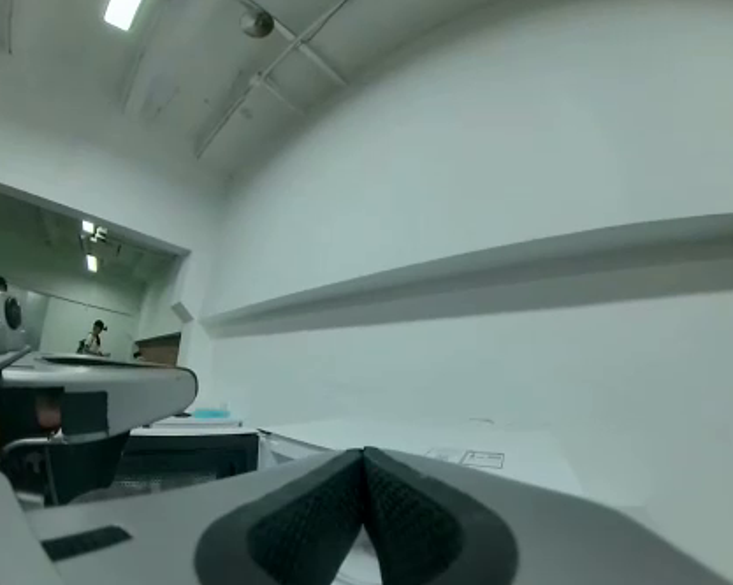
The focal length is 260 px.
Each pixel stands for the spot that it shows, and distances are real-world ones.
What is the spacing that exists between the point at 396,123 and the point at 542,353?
1097 mm

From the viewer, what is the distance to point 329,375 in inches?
43.97

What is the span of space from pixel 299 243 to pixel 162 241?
5.387 ft

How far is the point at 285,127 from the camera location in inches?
78.20

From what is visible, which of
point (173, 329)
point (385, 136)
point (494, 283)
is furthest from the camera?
point (173, 329)

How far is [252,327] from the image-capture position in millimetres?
1663

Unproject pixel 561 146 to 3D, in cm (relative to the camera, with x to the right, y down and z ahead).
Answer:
(55.5, -43.5, 62.8)

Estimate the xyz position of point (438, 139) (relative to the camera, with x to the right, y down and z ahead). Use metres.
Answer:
(0.268, -0.580, 0.929)

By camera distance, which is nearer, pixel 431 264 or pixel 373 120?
pixel 431 264

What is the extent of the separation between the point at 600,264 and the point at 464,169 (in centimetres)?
50.3

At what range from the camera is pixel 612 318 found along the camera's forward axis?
553mm

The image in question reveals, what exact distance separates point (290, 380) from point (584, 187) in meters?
1.39

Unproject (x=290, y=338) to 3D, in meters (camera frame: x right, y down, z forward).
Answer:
(-0.404, 0.240, 1.366)

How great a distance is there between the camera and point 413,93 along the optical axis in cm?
111.0

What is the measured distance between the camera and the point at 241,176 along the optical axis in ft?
7.60

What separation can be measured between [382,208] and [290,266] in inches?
21.81

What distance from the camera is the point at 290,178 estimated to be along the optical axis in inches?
62.88

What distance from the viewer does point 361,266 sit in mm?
982

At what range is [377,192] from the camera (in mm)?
1049

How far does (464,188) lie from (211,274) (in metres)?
2.10

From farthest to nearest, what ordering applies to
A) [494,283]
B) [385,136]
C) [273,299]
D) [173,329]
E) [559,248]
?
[173,329], [273,299], [385,136], [494,283], [559,248]

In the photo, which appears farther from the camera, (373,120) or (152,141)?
(152,141)

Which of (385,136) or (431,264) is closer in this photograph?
(431,264)
